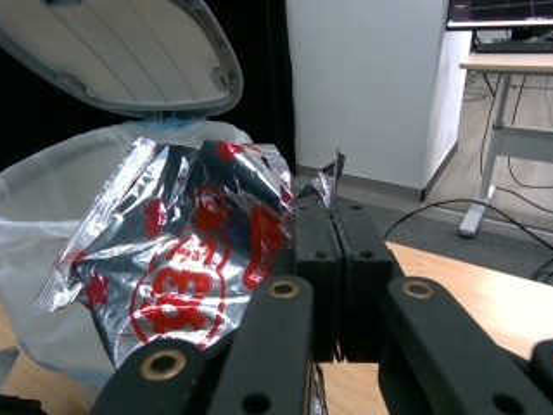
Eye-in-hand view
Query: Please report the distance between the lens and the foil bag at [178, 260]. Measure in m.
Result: 0.122 meters
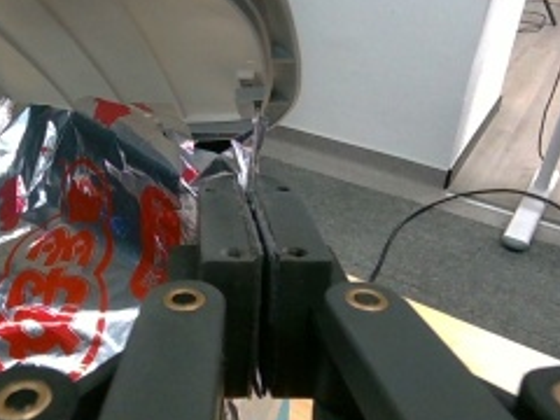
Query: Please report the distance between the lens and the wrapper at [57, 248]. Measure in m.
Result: 0.117 meters
